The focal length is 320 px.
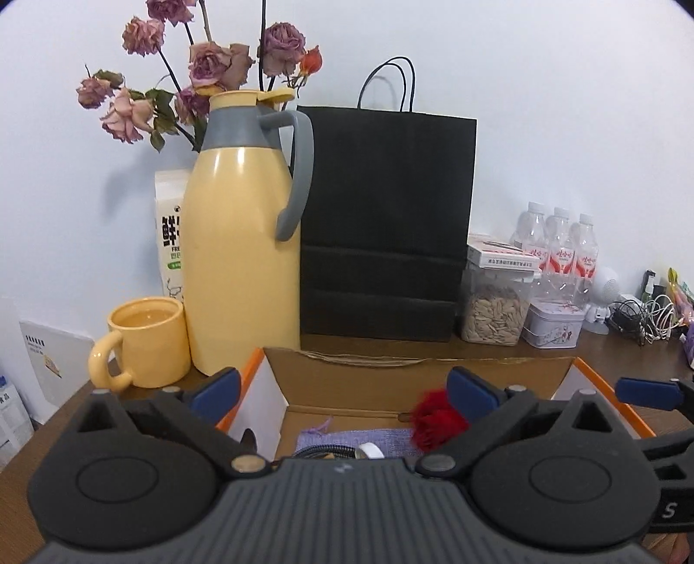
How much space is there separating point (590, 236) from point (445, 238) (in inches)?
13.40

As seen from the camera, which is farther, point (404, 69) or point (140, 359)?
point (404, 69)

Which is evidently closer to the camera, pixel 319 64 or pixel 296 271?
pixel 319 64

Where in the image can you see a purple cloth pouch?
[355,440]

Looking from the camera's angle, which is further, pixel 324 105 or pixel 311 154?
pixel 324 105

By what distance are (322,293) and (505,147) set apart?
0.408 metres

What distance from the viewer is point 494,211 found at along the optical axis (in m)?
0.520

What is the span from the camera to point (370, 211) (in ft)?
1.409

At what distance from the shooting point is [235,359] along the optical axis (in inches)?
12.93

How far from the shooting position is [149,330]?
11.33 inches

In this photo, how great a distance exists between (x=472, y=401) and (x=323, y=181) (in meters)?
0.373

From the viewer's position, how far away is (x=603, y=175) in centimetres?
47.6

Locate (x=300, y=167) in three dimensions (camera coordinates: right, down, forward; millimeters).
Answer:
(-39, -108, 270)

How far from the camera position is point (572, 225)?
0.508 metres

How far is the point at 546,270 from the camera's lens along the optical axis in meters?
0.495

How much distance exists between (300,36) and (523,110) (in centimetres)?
41.0

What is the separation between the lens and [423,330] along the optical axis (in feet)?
1.523

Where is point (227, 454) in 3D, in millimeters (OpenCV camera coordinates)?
(-26, 36, 61)
